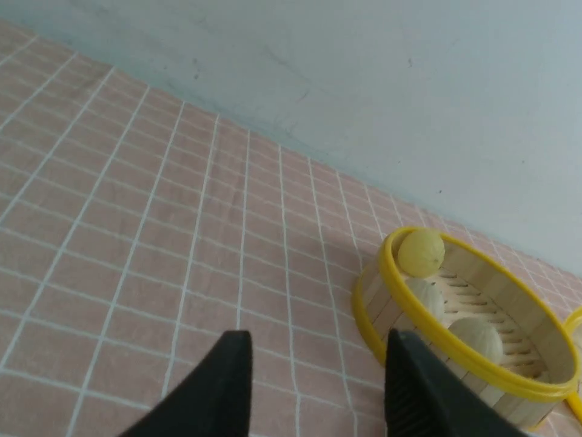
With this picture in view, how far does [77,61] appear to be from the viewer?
0.689 metres

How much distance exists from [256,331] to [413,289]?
155 millimetres

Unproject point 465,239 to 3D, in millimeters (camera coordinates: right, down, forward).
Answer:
(272, 33, 848)

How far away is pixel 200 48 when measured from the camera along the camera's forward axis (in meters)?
0.741

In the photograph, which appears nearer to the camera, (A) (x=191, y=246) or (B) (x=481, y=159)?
(A) (x=191, y=246)

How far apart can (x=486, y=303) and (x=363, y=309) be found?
7.82 inches

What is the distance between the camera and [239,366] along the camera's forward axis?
107 millimetres

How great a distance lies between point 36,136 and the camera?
0.505m

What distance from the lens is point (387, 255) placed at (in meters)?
0.509

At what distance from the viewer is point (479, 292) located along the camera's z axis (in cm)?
64.2

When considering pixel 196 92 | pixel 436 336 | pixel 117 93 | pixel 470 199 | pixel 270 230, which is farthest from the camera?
pixel 470 199

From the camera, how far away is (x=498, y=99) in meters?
0.804

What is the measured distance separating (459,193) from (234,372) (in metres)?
0.841

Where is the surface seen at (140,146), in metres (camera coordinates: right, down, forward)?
(-0.159, -0.076, 0.587)

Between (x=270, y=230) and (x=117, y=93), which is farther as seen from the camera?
(x=117, y=93)

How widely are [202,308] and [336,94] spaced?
458 millimetres

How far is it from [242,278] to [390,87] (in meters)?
0.430

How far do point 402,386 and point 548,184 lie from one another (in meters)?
0.886

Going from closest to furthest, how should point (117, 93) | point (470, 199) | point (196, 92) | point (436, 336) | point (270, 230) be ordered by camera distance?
point (436, 336) → point (270, 230) → point (117, 93) → point (196, 92) → point (470, 199)

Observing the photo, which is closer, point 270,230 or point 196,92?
point 270,230

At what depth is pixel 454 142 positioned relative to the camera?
0.839m

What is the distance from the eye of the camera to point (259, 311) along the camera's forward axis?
457mm

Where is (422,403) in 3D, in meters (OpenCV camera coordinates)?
(0.022, 0.031, 0.090)
